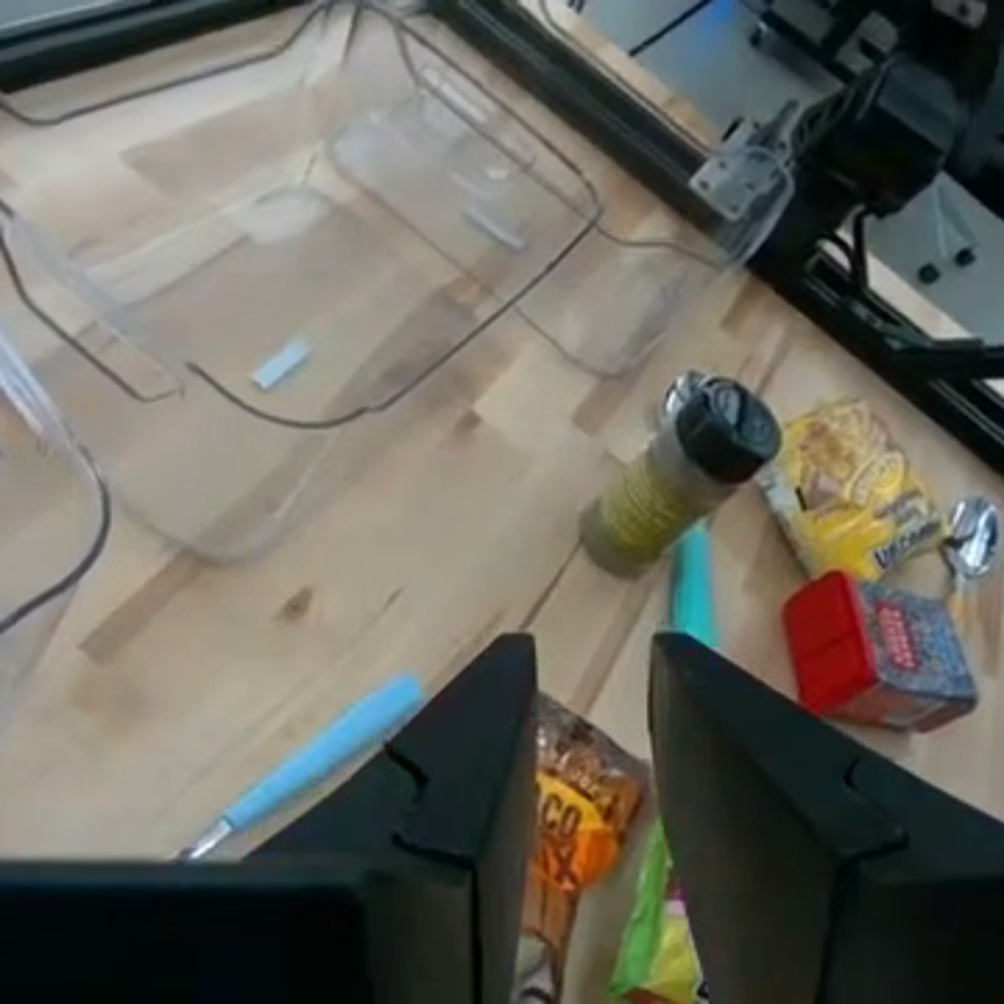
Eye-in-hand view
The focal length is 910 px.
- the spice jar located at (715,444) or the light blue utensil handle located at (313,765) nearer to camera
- the light blue utensil handle
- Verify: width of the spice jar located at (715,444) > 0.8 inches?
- yep
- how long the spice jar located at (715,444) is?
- ~4 inches
